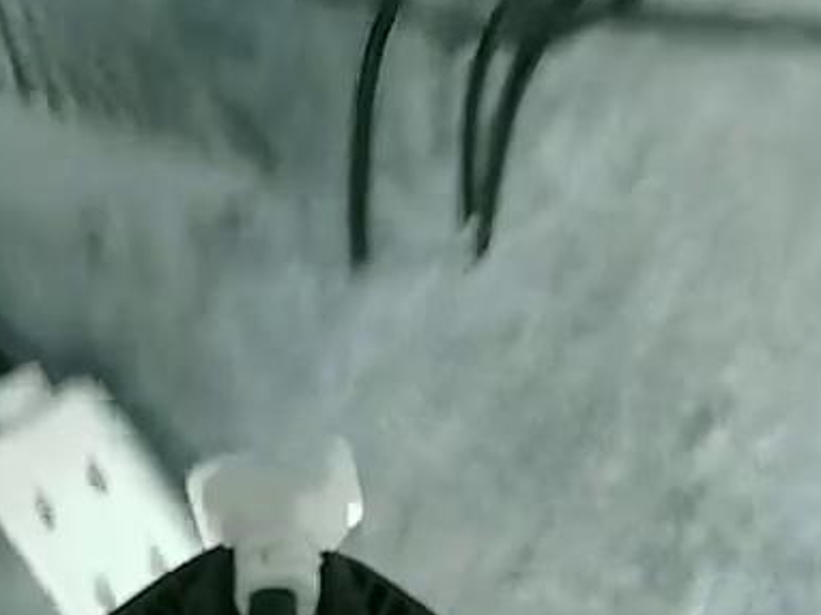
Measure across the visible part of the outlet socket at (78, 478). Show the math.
Real span ≈ 3.2 cm
Opposite edges: (2, 531), (139, 438)
Span in pixels = √((139 − 2)² + (531 − 438)²) = 166 px
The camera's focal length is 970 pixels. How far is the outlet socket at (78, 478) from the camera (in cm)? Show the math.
Depth = focal length × real span ÷ span in pixels = 970 × 3.2 ÷ 166 = 18.7 cm
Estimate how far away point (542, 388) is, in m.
0.219
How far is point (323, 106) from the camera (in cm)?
21.5
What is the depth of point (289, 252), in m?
0.213
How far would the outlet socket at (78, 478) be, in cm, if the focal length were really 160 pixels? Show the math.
Depth = focal length × real span ÷ span in pixels = 160 × 3.2 ÷ 166 = 3.1 cm
